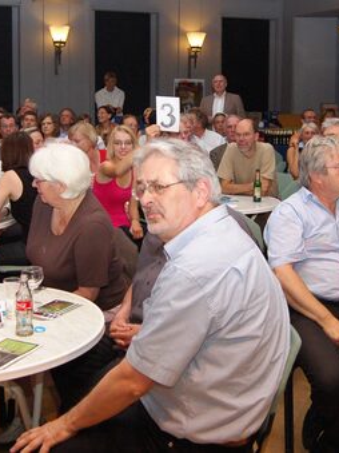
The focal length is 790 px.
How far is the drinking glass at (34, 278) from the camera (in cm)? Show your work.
Edges: (34, 265), (34, 290)
True size ≈ 10.1 cm
Size in pixels = 290 − 265 = 25 px
Depth = focal length × true size ÷ size in pixels = 790 × 10.1 ÷ 25 = 319.2 cm
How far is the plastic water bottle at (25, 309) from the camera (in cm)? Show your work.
Edges: (23, 273), (24, 337)
True size ≈ 22.7 cm
Size in pixels = √((24 − 23)² + (337 − 273)²) = 64 px
Depth = focal length × true size ÷ size in pixels = 790 × 22.7 ÷ 64 = 280.2 cm
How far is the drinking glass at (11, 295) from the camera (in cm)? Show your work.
Edges: (11, 276), (11, 318)
True size ≈ 17.8 cm
Size in pixels = 318 − 276 = 42 px
Depth = focal length × true size ÷ size in pixels = 790 × 17.8 ÷ 42 = 334.8 cm
